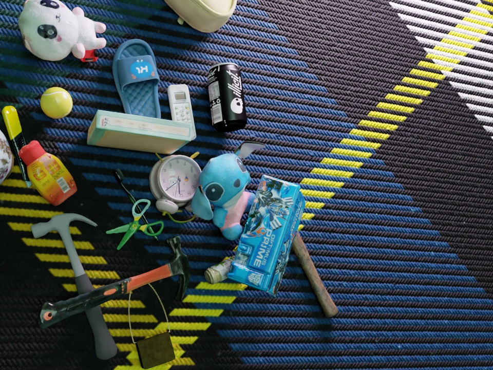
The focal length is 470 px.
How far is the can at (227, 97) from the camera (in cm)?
110.0
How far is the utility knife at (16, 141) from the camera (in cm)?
97.1
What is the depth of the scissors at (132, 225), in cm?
101.5
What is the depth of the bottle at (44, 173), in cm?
95.7
